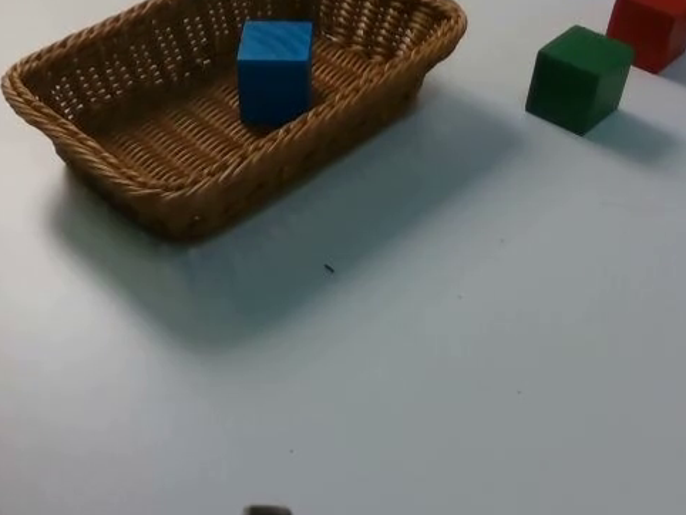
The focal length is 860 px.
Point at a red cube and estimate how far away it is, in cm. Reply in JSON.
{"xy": [656, 12], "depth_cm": 65.1}
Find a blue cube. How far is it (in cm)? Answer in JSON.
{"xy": [276, 49], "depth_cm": 60.1}
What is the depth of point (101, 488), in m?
0.446
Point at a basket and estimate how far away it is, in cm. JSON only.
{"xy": [131, 97], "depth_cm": 65.6}
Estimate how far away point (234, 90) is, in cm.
66.9
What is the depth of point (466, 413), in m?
0.470
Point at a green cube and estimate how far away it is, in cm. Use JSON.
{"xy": [582, 66], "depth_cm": 60.0}
